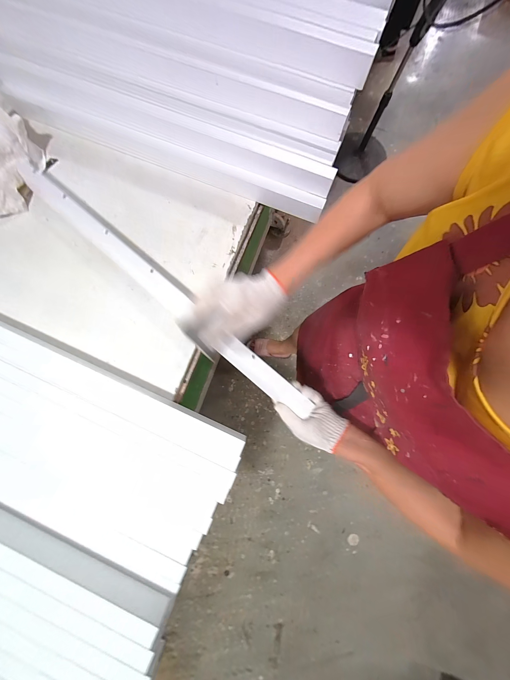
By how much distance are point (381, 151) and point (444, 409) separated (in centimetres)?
185.3

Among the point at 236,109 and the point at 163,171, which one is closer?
the point at 236,109

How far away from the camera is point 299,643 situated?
1.027m

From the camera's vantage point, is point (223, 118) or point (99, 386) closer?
point (99, 386)

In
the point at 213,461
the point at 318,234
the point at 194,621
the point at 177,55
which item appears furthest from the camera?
the point at 194,621

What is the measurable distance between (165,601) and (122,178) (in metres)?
0.806

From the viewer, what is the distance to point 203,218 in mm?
528

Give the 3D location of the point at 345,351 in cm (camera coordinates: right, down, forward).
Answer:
(16.6, 2.1, 43.5)

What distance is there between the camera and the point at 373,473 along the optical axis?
0.370 meters

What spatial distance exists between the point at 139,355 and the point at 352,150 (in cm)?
176.7

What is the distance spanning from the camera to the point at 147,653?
1.010 feet

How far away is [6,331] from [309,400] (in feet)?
1.848

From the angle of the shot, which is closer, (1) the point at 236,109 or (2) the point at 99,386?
(2) the point at 99,386

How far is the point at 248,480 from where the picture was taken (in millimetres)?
1164

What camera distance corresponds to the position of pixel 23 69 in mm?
511

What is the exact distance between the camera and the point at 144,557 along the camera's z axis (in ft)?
1.197

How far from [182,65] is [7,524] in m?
0.829

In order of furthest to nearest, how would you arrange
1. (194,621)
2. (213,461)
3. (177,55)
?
(194,621), (177,55), (213,461)

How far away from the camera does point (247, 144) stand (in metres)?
0.452

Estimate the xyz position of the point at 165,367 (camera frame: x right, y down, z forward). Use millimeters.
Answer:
(-180, 55, 474)

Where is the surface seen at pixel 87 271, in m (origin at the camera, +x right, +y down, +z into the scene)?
(-0.356, -0.145, 0.505)

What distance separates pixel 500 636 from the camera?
1.141 m

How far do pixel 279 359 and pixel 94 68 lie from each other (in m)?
1.131
